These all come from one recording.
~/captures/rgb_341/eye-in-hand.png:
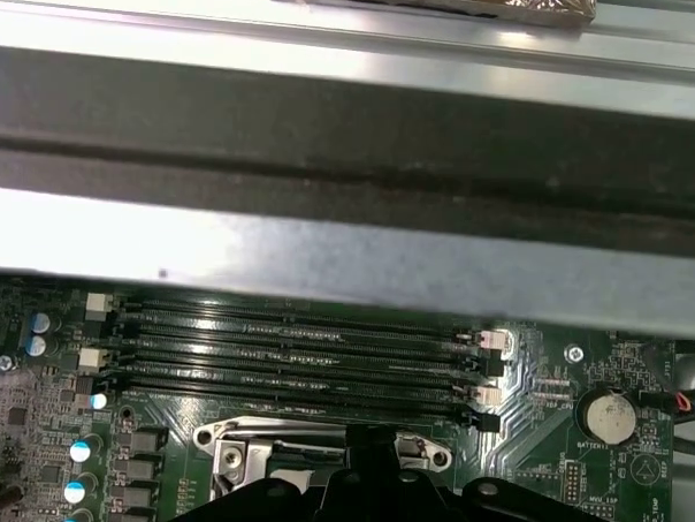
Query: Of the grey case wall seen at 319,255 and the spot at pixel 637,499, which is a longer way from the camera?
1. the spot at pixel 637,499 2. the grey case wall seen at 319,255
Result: 1. the spot at pixel 637,499
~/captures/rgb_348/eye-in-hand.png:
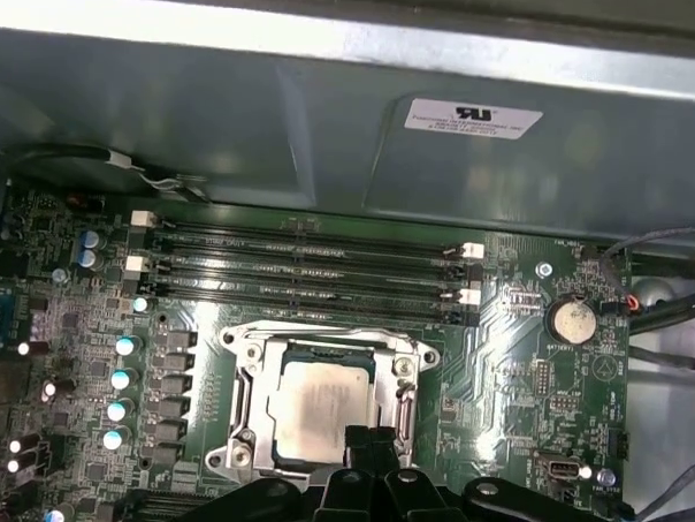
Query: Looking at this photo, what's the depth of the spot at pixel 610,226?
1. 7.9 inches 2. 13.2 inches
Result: 1. 7.9 inches
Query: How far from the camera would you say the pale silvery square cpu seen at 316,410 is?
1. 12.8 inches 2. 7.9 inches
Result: 2. 7.9 inches
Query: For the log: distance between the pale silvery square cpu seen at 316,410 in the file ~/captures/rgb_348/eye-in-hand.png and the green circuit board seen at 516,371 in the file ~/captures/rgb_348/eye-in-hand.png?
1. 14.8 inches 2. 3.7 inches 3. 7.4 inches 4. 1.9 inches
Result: 2. 3.7 inches
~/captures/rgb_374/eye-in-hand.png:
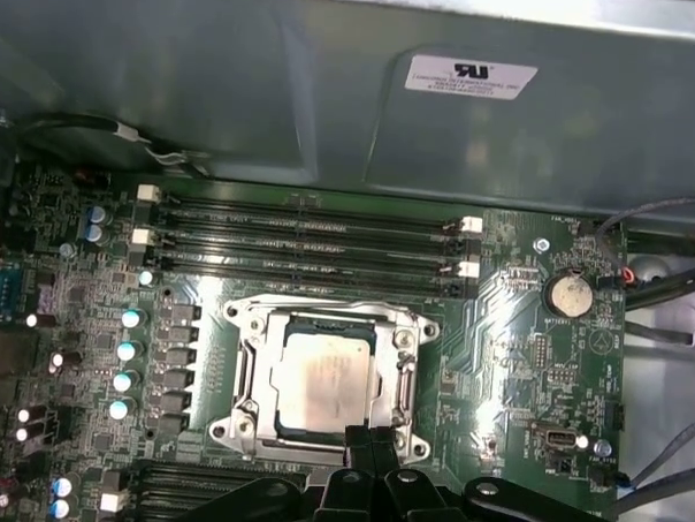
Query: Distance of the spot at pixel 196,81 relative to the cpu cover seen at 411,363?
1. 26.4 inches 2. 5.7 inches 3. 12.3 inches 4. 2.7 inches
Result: 2. 5.7 inches
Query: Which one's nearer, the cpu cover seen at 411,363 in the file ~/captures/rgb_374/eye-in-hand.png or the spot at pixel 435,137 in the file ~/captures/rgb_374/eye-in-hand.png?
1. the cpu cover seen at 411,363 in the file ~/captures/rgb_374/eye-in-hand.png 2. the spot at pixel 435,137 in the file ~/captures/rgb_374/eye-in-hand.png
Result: 2. the spot at pixel 435,137 in the file ~/captures/rgb_374/eye-in-hand.png
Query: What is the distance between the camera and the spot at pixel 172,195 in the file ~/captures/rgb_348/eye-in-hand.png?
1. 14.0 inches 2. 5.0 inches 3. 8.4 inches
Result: 3. 8.4 inches
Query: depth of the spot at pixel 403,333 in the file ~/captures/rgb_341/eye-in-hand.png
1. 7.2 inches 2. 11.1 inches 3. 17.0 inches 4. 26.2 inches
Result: 1. 7.2 inches
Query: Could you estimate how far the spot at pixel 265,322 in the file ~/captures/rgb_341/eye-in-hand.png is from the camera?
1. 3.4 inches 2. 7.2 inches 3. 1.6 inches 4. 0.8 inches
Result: 2. 7.2 inches
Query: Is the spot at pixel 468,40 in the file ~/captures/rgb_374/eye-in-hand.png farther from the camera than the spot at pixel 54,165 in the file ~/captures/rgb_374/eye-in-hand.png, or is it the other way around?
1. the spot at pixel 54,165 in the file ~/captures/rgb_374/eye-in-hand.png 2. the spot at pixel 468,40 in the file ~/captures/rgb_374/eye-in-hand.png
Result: 1. the spot at pixel 54,165 in the file ~/captures/rgb_374/eye-in-hand.png
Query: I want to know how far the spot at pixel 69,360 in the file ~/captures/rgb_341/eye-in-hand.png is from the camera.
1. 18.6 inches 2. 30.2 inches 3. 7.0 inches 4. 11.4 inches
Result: 3. 7.0 inches
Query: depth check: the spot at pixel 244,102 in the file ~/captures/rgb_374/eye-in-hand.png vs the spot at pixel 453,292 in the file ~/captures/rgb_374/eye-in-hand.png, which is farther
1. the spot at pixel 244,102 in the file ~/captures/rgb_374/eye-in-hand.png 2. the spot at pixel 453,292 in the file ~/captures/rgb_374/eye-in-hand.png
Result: 2. the spot at pixel 453,292 in the file ~/captures/rgb_374/eye-in-hand.png
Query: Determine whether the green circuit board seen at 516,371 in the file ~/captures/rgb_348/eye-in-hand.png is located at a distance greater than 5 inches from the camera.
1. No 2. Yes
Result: 2. Yes
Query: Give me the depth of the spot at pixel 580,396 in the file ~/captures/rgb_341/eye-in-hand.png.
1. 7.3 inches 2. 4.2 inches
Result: 1. 7.3 inches
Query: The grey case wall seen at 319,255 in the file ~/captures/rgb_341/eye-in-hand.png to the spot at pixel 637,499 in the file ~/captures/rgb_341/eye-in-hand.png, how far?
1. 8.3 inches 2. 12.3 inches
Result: 1. 8.3 inches
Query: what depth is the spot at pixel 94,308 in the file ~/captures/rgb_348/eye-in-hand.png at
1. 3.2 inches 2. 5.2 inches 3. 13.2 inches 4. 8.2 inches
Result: 4. 8.2 inches
